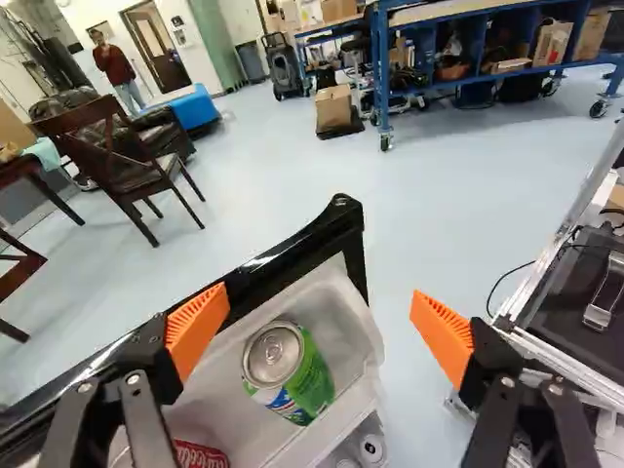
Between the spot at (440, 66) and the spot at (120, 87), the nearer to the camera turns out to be the spot at (440, 66).
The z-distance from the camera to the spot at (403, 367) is 82 centimeters.
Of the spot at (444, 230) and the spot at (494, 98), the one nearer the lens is the spot at (444, 230).
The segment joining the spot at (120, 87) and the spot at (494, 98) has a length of 612 centimeters.
